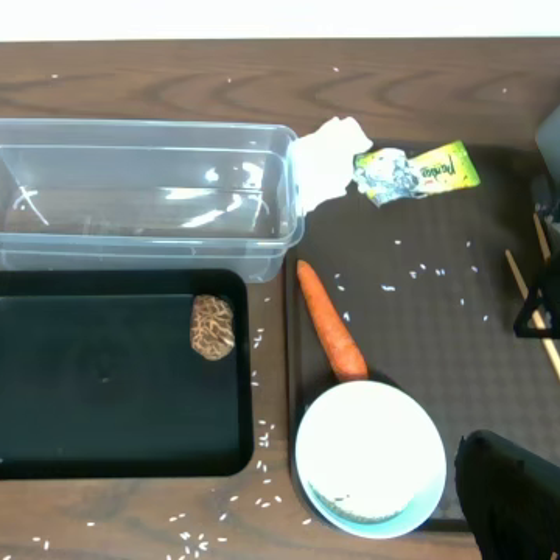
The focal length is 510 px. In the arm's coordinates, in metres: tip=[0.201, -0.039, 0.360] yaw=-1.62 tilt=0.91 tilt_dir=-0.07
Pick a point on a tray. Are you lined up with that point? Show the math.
Tray: pixel (81, 395)
Where the gripper would land if lowered straight down: (202, 509)
Gap right in the image ≈ -0.114 m
Gap up in the image ≈ 0.096 m
Image right, in the arm's axes = (cos(yaw), sin(yaw)) = (cos(-1.62), sin(-1.62)) = (-0.049, -0.999)
Image up, in the arm's axes = (-sin(yaw), cos(yaw)) = (0.999, -0.049)
Move = gap right * image right + gap up * image up = -0.114 * (-0.049, -0.999) + 0.096 * (0.999, -0.049) = (0.101, 0.109) m
Target = tip + move = (0.201, -0.039) + (0.101, 0.109) = (0.302, 0.070) m
Length of the move = sqrt(0.101^2 + 0.109^2) = 0.149 m
Lined up (within 0.02 m)? 0.149 >= 0.02, so no
